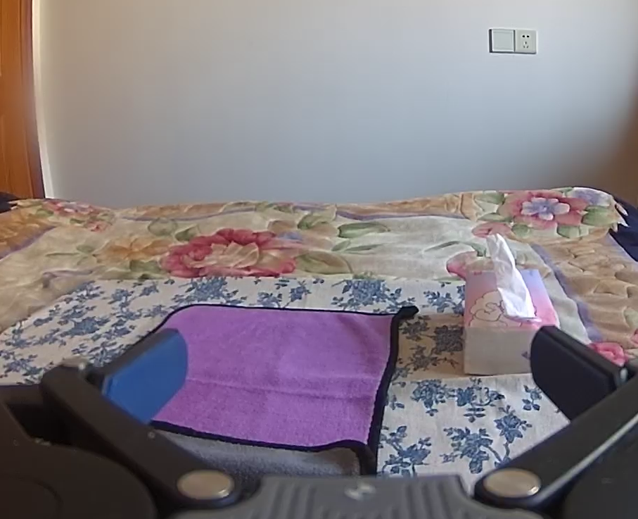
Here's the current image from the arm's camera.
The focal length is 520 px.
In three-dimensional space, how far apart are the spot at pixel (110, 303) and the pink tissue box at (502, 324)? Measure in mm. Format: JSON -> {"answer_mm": 527}
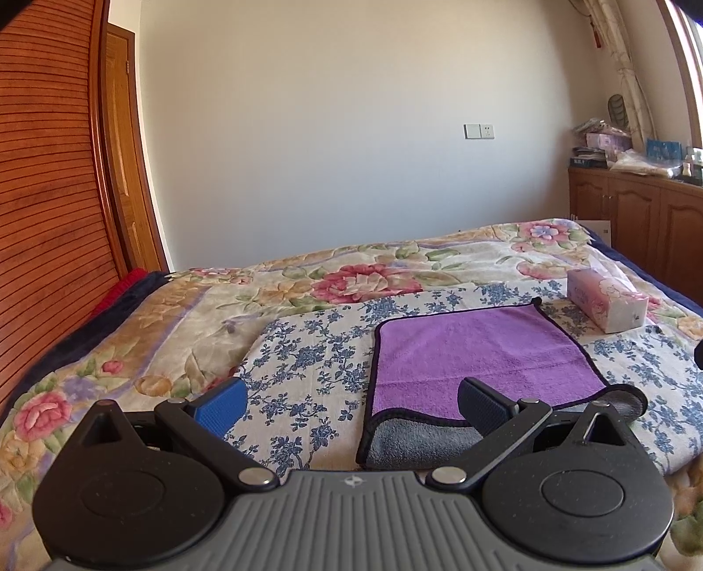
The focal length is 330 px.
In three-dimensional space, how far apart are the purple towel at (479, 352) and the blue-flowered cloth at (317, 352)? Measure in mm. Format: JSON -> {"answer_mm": 243}
